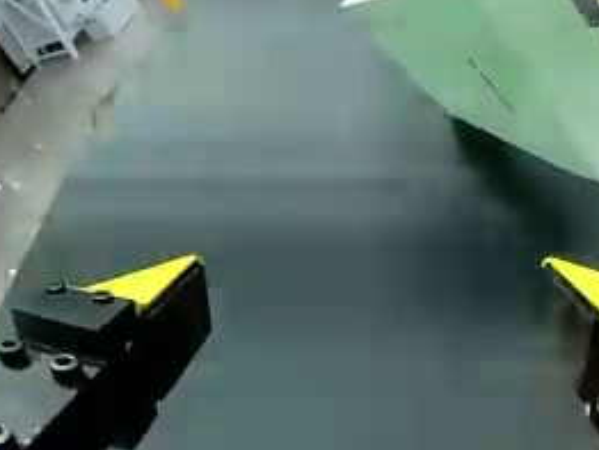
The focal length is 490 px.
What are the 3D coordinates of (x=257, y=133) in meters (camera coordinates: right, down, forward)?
(-0.047, -0.099, 0.523)

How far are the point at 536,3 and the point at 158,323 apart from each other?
6.76 inches

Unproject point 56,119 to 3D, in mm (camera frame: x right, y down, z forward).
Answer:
(-1414, -507, 2491)

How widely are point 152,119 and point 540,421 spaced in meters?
0.562

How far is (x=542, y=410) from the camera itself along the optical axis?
27.3 centimetres

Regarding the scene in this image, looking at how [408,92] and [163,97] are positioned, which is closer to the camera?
[408,92]

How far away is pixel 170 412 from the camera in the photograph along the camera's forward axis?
0.380 meters

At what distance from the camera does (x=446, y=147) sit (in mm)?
413

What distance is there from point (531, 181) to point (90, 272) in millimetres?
452

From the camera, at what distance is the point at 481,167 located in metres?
0.387

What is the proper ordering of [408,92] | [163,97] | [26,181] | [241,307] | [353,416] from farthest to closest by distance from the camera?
[26,181], [163,97], [408,92], [241,307], [353,416]

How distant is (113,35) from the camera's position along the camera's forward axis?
2.765 m

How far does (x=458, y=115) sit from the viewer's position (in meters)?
0.385

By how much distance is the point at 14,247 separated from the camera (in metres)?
2.002

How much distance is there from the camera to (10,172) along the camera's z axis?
7.860 feet

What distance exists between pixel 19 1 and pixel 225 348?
127.91 inches

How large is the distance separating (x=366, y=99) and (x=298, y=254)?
186mm

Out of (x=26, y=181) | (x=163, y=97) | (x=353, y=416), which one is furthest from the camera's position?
(x=26, y=181)

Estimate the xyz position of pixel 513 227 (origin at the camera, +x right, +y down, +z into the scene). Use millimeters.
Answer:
(162, 7, 348)

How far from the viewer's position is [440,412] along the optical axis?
303 mm

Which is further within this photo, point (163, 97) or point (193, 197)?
point (163, 97)

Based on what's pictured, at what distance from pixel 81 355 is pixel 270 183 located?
400 mm

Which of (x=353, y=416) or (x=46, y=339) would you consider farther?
(x=353, y=416)
